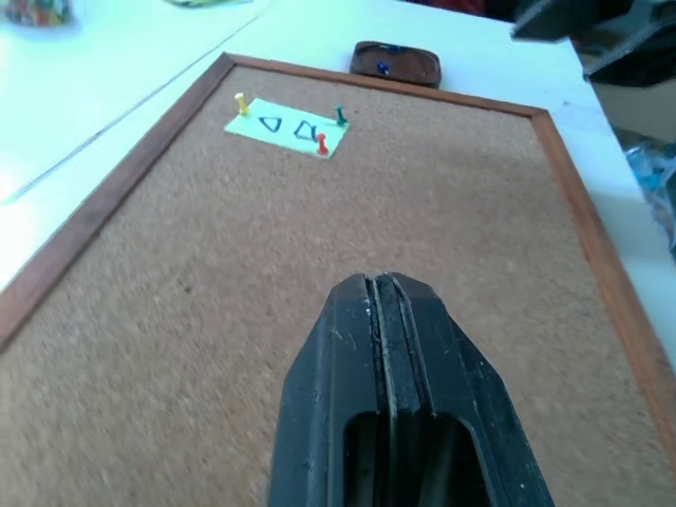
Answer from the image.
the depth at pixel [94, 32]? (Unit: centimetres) Maybe 40 cm.
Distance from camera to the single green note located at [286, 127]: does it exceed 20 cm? Yes.
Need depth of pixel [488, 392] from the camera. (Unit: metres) It's 0.06 m away.
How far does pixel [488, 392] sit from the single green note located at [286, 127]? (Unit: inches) Just about 10 in.
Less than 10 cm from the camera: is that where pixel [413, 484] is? Yes.
